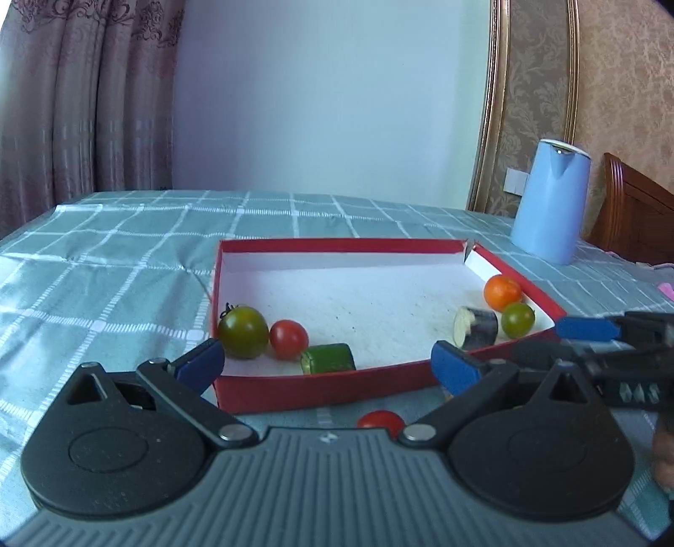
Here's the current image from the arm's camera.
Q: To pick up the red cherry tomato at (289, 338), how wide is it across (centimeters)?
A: 3 centimeters
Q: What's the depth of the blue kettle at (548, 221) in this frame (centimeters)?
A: 49 centimeters
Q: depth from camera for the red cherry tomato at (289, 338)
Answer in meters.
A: 0.21 meters
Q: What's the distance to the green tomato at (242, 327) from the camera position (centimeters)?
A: 20 centimeters
